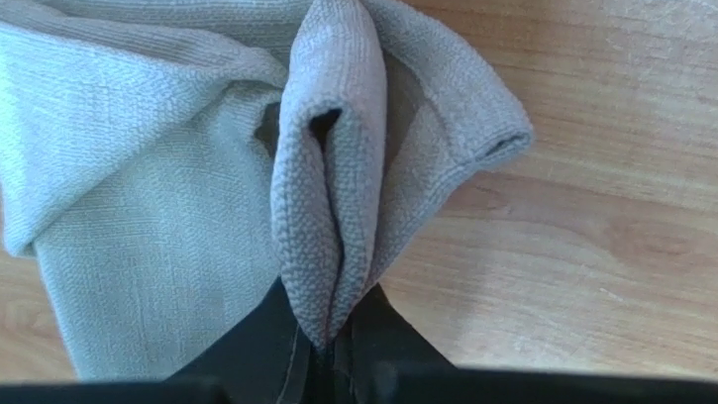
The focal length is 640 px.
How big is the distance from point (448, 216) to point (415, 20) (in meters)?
0.051

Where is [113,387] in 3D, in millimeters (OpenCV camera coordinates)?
(-13, 10, 34)

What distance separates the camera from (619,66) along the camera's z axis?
0.424 ft

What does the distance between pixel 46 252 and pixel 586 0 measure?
14.8 centimetres

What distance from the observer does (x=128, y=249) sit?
0.566ft

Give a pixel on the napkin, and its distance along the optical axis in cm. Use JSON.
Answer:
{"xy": [146, 168], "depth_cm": 15.9}

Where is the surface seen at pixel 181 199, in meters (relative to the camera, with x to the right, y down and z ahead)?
(-0.046, -0.001, 0.163)

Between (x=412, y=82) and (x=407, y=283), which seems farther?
(x=407, y=283)

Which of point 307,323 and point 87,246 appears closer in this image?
point 307,323

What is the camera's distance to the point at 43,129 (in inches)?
5.68

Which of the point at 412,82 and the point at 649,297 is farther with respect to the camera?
the point at 649,297

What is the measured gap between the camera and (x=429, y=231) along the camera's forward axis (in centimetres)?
16.2

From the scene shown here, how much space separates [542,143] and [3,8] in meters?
0.124

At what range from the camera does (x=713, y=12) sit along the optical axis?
120 millimetres

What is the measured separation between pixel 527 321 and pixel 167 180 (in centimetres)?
10.0

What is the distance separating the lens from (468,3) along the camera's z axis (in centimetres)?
13.0

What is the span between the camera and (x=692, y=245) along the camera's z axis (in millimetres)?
146

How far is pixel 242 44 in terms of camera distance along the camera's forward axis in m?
0.142
